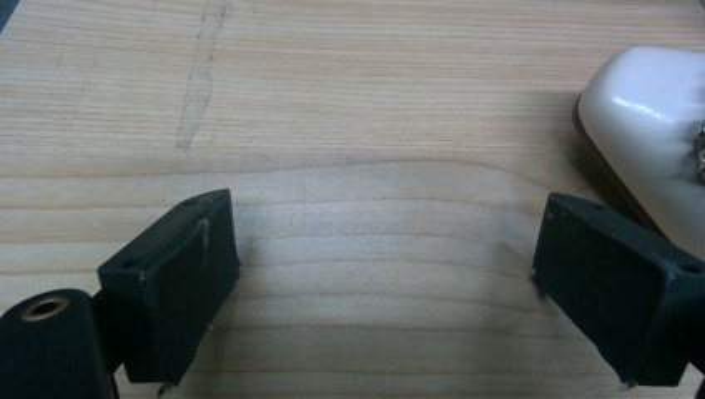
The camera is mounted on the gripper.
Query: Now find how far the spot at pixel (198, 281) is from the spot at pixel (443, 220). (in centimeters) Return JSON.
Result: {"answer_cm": 6.9}
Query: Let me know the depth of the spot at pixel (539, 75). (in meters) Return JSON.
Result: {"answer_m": 0.132}
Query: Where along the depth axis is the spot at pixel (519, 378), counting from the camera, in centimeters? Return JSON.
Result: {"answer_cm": 8.9}
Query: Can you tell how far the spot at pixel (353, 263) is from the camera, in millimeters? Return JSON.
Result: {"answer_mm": 102}
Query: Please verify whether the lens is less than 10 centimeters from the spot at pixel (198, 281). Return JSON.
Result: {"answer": true}
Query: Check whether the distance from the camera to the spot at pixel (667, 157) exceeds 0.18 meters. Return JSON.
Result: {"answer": false}
